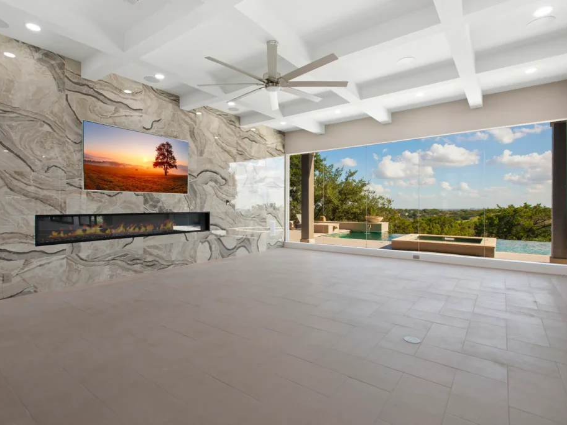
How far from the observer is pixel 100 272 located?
192 inches

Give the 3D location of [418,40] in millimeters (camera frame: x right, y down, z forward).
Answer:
(1763, -2269, 4192)

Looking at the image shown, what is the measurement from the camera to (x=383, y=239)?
7613mm

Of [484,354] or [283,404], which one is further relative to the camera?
[484,354]

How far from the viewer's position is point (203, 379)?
2155 mm

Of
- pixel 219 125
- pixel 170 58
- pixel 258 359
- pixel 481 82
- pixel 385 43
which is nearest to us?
pixel 258 359

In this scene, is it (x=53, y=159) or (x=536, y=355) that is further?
(x=53, y=159)

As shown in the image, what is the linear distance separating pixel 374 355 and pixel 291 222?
22.4 ft

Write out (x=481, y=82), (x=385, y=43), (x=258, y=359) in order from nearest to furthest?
1. (x=258, y=359)
2. (x=385, y=43)
3. (x=481, y=82)

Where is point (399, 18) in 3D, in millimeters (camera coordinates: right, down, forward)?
(1337, -2243, 3684)

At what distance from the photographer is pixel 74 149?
458cm

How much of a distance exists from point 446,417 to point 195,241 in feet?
17.7

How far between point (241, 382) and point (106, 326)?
5.76 feet

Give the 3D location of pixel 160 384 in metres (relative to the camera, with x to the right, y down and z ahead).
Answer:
(-0.83, 1.16, 2.08)

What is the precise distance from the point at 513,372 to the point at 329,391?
140 cm

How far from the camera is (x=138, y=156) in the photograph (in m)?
5.42

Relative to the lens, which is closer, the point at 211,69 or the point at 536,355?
the point at 536,355

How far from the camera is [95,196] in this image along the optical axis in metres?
4.84

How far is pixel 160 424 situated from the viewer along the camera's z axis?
1.71 meters

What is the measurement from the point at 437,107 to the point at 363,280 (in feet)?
13.7

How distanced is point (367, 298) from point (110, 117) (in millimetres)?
4802

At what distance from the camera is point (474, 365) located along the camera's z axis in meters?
2.43

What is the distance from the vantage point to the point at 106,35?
12.5 feet
